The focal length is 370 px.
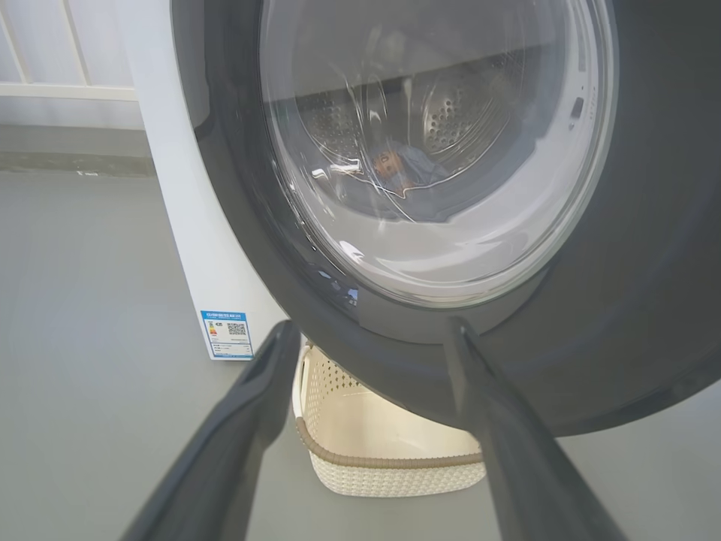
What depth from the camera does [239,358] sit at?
615 millimetres

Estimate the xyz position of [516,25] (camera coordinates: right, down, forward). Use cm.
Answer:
(15.6, -24.5, 34.6)

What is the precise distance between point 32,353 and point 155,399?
9.80 inches

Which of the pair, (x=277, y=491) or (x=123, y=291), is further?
(x=123, y=291)

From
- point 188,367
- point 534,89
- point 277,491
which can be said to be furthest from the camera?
point 188,367

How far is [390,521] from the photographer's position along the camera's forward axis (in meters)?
0.453

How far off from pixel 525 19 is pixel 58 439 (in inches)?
30.61

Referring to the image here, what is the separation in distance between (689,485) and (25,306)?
3.782 feet

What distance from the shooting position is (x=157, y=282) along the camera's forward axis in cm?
78.8

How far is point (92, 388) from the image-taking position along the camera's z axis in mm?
584

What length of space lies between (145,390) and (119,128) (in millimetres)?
921

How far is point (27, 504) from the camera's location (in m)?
0.450

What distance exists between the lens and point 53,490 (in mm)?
466

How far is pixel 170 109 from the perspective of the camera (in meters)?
0.389

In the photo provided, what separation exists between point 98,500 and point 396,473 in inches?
14.75

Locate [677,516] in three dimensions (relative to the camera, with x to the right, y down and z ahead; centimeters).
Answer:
(42.3, 33.1, 45.2)

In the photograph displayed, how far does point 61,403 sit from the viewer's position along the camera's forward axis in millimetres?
562

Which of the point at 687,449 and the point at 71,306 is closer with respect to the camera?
the point at 687,449

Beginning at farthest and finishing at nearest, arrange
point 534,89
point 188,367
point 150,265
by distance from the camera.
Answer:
point 150,265 → point 188,367 → point 534,89

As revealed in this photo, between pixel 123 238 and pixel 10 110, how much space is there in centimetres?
64.6

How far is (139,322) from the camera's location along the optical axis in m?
0.699

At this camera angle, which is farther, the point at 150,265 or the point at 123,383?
the point at 150,265

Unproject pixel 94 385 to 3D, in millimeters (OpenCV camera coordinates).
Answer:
(-416, 179, 588)
